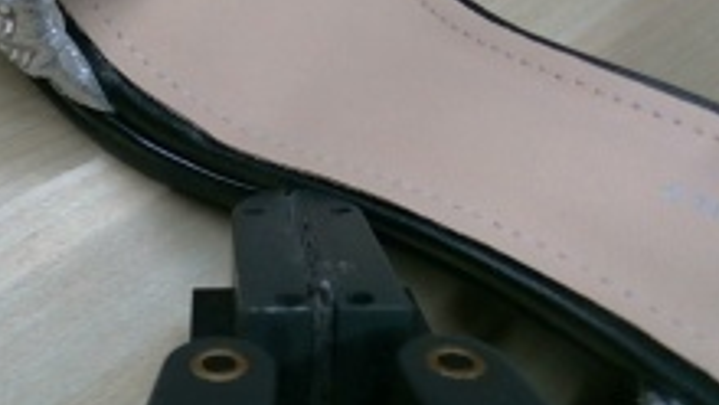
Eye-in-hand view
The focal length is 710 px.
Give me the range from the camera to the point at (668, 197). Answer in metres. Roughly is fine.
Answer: 0.10 metres.
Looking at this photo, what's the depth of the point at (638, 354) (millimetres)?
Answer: 90 millimetres.
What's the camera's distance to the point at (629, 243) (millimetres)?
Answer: 100 millimetres.
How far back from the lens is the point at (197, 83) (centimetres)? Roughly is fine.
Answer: 12 centimetres.
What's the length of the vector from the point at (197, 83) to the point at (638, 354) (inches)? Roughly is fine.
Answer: 3 inches.
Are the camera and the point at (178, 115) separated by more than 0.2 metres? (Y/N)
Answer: N.
